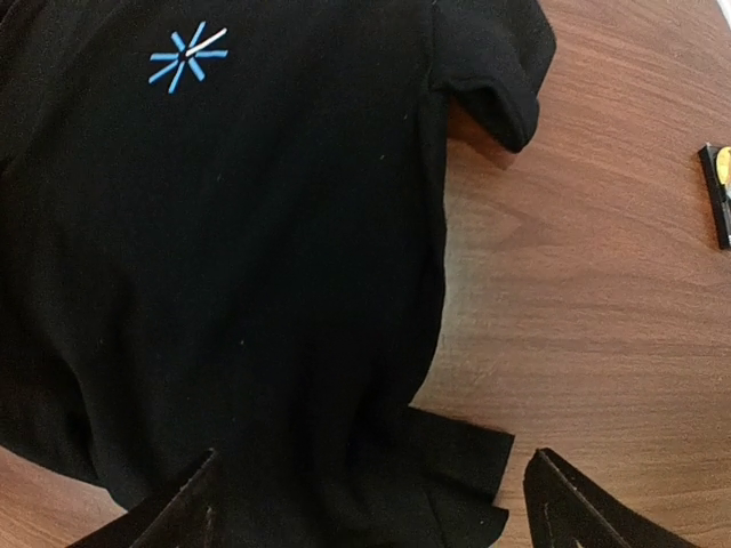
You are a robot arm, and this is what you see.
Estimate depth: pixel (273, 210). Roughly 17.3 cm from the viewpoint.
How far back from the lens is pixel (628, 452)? Maybe 16.1 cm.
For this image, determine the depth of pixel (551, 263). That's 17.5 cm.
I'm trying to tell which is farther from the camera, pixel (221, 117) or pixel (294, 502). Pixel (221, 117) is more distant.
